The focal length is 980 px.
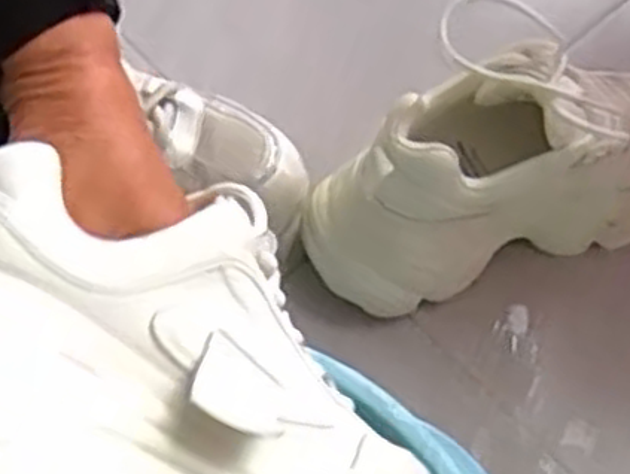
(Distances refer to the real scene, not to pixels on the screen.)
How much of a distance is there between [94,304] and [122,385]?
2.6 cm

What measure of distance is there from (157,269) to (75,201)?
3.7cm

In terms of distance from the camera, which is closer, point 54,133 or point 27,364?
point 27,364

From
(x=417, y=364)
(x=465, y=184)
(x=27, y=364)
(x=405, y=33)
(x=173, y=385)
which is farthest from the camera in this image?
(x=405, y=33)

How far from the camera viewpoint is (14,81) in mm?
327

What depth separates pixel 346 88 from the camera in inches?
28.12

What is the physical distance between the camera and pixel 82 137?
0.322 m

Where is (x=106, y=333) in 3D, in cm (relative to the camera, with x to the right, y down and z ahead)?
(-6.3, 2.9, 29.7)

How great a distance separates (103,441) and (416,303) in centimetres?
30.0

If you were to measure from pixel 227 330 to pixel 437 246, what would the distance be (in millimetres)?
233

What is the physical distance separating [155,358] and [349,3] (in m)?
0.478

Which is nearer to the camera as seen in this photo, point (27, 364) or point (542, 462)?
point (27, 364)

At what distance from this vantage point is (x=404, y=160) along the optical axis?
487mm

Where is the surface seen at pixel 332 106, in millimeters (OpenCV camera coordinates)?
(13, -95, 712)

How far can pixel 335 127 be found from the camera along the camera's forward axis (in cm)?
70.6

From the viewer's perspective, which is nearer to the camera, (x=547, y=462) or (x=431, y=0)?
(x=547, y=462)

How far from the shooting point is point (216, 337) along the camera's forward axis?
314mm

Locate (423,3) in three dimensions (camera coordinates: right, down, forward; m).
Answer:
(0.080, -0.171, 0.717)

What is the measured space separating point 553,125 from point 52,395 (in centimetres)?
30.0

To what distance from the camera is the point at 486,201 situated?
514 mm

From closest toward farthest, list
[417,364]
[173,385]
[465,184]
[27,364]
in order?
[27,364] → [173,385] → [465,184] → [417,364]

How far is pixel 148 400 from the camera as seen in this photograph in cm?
29.8

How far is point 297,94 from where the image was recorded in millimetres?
713
